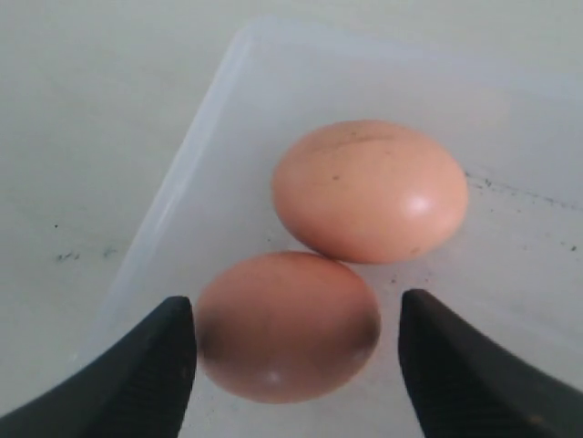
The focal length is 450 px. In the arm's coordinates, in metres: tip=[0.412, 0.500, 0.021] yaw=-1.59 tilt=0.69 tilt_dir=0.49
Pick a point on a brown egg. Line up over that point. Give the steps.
Brown egg: pixel (288, 321)
Spot straight below the gripper: (295, 327)
Error right in the image ≈ 0.000 m
Error up in the image ≈ 0.002 m
Image right, in the arm's axes = (cos(yaw), sin(yaw)) = (cos(-1.59), sin(-1.59)) = (-0.019, -1.000)
Image up, in the arm's axes = (-sin(yaw), cos(yaw)) = (1.000, -0.019)
Move = error right × image right + error up × image up = 0.000 × (-0.019, -1.000) + 0.002 × (1.000, -0.019) = (0.002, 0.000) m
Goal = tip + move = (0.412, 0.500) + (0.002, 0.000) = (0.414, 0.500) m
Distance to move = √(0.002² + 0.000²) = 0.002 m
Already lined up (within 0.02 m)? 0.002 < 0.02, so yes
